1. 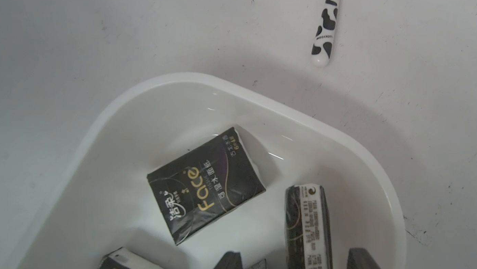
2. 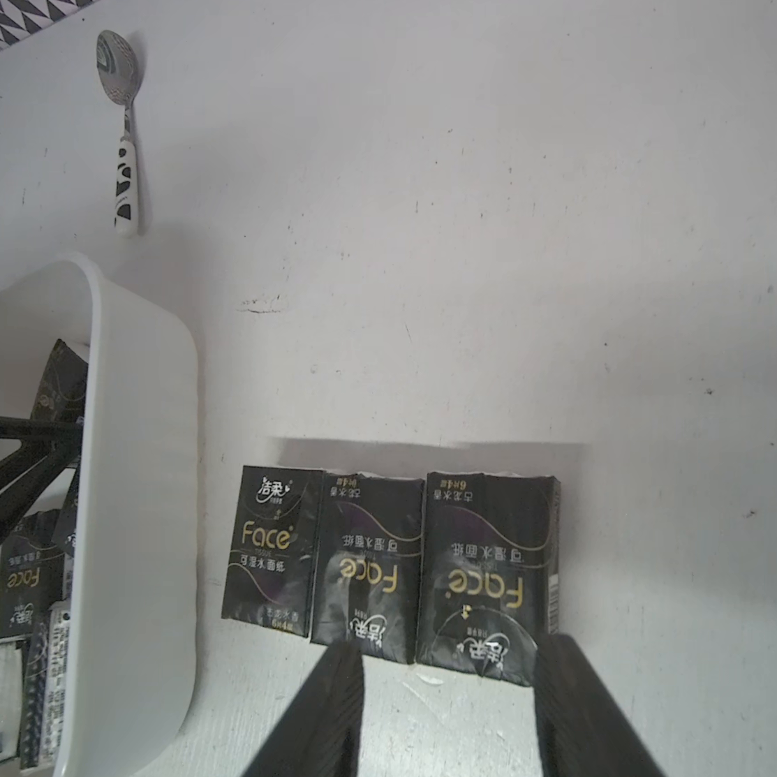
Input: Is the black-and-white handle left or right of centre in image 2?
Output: left
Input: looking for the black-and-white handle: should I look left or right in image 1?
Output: right
